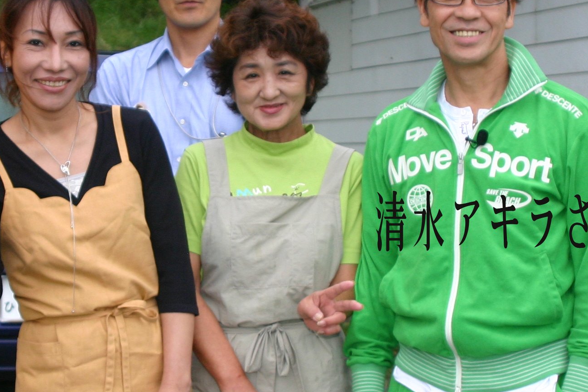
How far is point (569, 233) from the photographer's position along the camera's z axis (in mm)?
2429

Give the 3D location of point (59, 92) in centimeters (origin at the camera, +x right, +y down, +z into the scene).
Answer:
(-54, -24, 247)

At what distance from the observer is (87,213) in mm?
2416

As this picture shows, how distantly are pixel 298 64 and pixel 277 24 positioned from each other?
11 cm

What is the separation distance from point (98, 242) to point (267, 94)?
55cm

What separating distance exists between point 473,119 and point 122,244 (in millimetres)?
852

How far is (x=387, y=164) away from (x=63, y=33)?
818 millimetres

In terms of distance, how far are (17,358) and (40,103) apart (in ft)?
2.11

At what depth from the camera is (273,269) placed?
2.60m

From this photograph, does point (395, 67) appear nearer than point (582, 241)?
No

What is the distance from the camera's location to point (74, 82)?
2.51 meters

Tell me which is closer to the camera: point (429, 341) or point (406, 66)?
point (429, 341)

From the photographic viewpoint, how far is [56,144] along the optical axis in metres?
2.50

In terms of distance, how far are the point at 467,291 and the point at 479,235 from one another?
0.12m

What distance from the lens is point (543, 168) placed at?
241 cm

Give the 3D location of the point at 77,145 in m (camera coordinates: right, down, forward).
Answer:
(-0.51, -0.12, 2.51)

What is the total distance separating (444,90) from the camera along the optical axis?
2.63m

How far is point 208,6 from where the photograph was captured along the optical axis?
10.1 feet

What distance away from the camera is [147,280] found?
8.17 feet

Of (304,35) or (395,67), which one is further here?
(395,67)

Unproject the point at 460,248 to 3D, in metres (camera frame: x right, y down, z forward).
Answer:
(0.37, 0.12, 2.44)
